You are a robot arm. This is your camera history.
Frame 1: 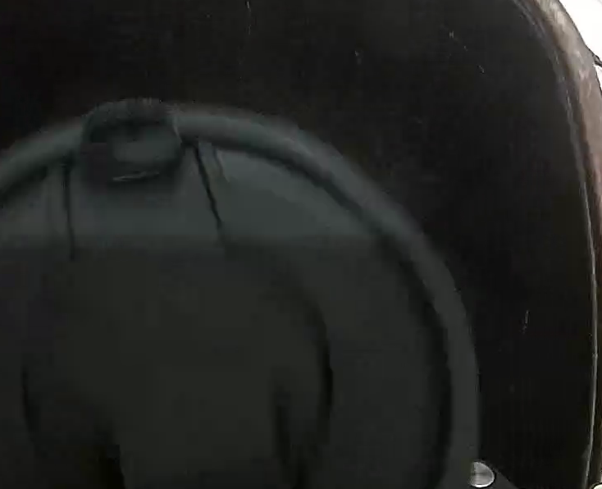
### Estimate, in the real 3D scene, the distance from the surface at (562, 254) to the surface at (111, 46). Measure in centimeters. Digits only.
18.0

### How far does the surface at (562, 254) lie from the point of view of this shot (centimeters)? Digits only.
12.9

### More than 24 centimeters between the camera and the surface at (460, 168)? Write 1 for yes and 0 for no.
0

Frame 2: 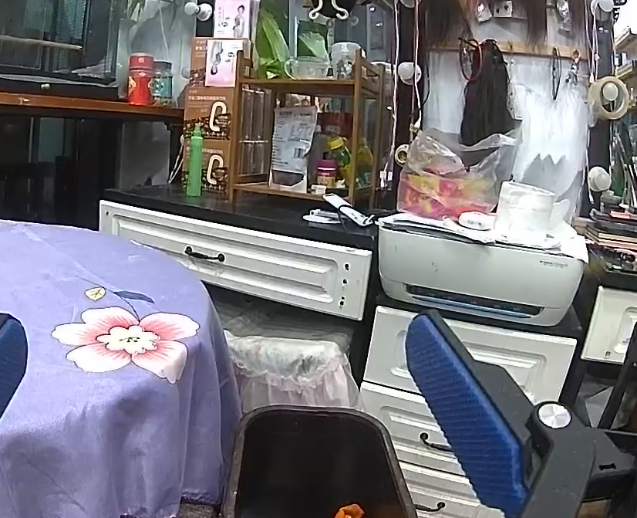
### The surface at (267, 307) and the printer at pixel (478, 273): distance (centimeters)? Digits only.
60.8

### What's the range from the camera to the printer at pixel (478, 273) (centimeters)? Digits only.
83.7

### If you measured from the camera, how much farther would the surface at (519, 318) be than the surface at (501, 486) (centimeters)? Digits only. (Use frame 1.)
6.1

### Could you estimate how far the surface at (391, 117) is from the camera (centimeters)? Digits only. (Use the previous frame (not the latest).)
21.4

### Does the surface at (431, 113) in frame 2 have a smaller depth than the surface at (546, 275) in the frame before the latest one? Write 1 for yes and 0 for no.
0

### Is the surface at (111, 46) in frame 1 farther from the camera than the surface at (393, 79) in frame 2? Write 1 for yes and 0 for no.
0

